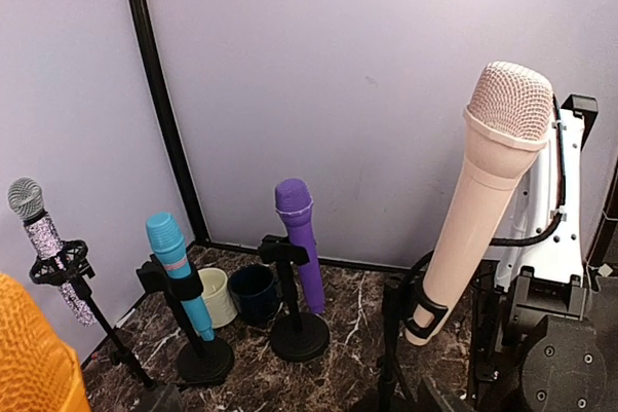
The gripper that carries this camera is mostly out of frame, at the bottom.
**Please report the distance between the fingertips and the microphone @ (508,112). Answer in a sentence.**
The distance separating the microphone @ (508,112) from the fingertips is 15.8 centimeters.

